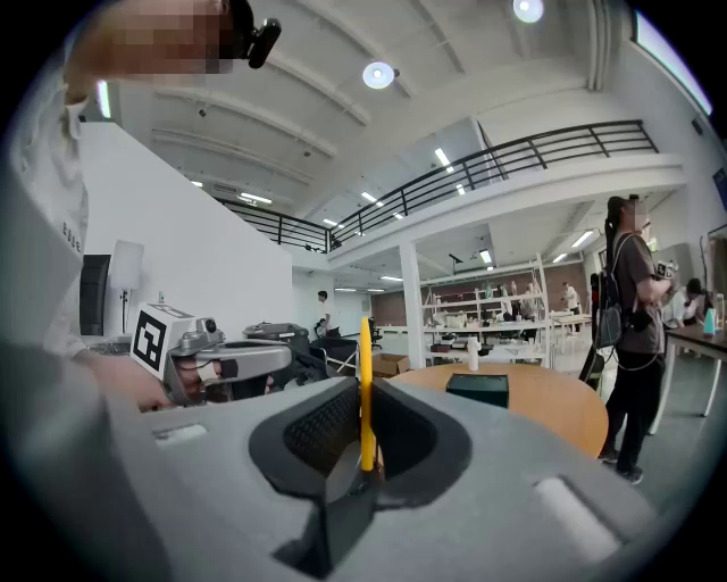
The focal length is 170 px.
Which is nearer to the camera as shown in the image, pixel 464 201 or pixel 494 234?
pixel 464 201

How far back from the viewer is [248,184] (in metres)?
4.844

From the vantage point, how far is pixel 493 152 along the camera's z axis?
7.030ft

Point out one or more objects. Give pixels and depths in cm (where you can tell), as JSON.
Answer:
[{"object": "table", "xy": [546, 415]}, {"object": "box", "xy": [478, 389], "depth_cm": 52.1}, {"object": "utility knife", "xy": [367, 387]}]

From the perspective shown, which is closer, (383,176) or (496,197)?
(496,197)

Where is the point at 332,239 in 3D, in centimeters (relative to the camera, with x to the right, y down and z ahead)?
(-96.9, -152.0, 486.5)

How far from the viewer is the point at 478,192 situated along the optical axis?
6.764 ft

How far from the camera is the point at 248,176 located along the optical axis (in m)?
4.490

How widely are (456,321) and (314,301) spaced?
13.501 feet

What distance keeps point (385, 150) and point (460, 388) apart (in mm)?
4876

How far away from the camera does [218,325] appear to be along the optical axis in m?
1.317

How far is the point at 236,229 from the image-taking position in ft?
5.427

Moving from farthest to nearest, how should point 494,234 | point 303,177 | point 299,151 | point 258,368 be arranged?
point 303,177 → point 299,151 → point 494,234 → point 258,368

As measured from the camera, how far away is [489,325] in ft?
7.260

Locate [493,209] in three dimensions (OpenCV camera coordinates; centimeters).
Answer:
(185.2, -117.6, 200.2)

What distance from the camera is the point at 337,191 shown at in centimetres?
474.0

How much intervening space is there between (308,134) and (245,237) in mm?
4048

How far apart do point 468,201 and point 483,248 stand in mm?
2231
